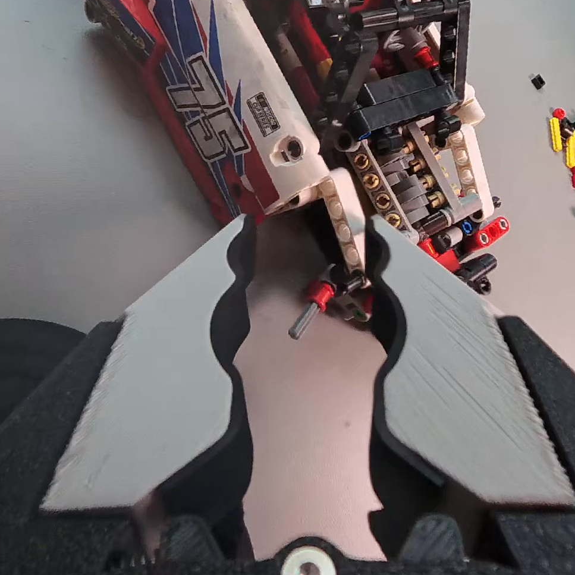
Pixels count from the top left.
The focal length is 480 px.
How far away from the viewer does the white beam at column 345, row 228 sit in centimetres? 15
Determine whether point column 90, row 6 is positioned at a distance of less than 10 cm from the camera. No.
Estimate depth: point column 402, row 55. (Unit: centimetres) 17
